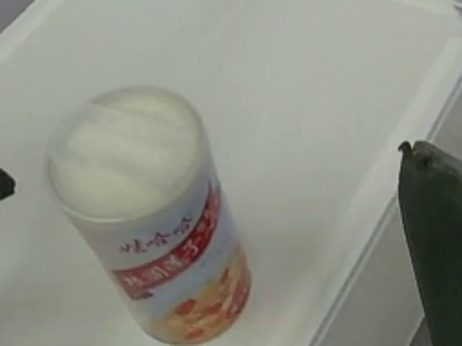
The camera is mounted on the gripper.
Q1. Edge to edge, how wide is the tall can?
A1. 2 inches.

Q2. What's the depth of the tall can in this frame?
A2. 10 inches.

